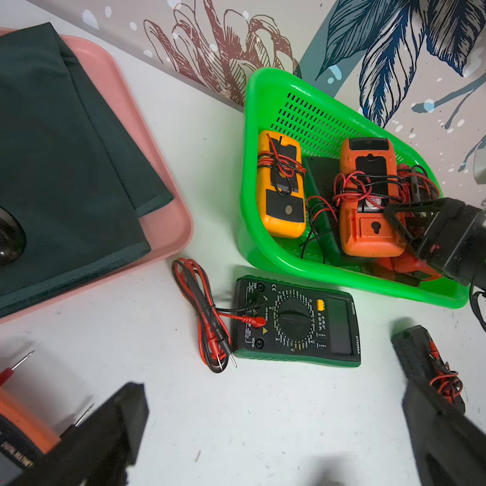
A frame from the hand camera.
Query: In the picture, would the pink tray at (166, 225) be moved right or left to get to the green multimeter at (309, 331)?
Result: right
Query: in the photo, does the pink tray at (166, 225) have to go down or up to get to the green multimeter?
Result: down
